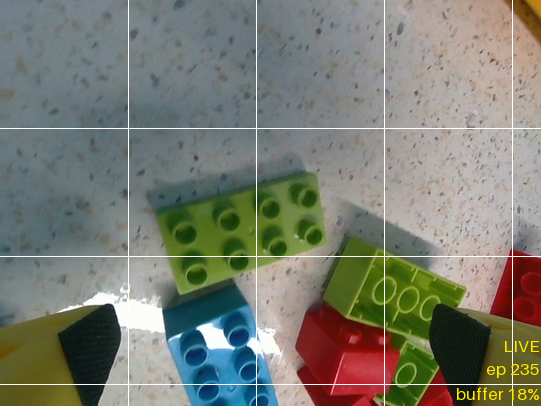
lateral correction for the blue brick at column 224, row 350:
Left.
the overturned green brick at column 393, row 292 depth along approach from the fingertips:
4.4 centimetres.
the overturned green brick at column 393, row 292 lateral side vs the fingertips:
Right.
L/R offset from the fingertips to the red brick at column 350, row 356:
3.0 centimetres to the right.
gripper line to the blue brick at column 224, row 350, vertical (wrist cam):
3.2 centimetres down.
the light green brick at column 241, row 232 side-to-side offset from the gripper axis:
1.3 centimetres to the left.
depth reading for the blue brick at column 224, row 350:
12.2 centimetres.
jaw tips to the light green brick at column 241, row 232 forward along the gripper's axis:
3.9 centimetres.
